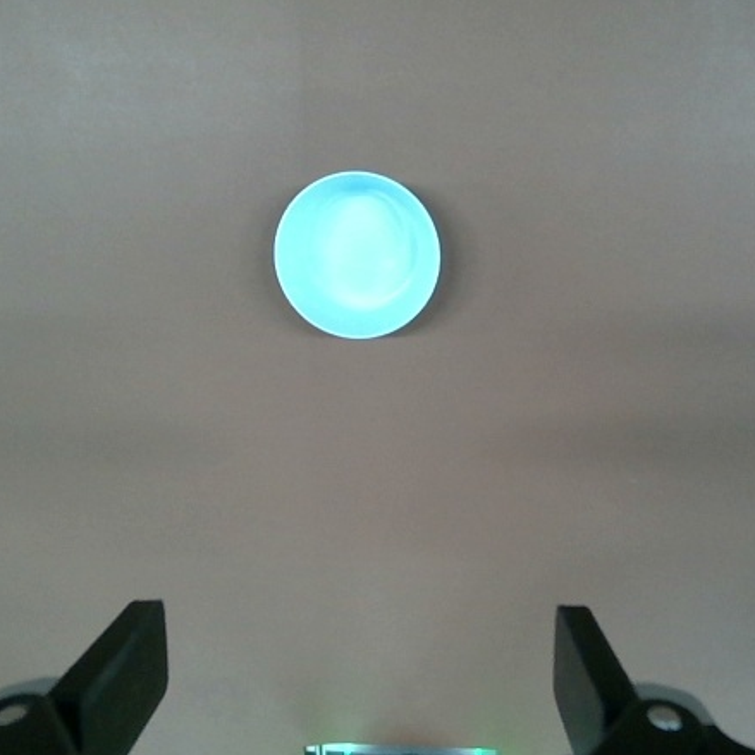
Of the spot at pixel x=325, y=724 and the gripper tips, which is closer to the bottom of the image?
The spot at pixel x=325, y=724 is closer to the bottom edge than the gripper tips.

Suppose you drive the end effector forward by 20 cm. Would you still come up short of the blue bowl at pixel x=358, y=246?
Yep

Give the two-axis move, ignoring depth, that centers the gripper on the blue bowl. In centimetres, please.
Adjust 2.6 cm to the left and 11.9 cm up.

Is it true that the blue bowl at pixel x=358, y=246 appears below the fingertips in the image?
Nope.

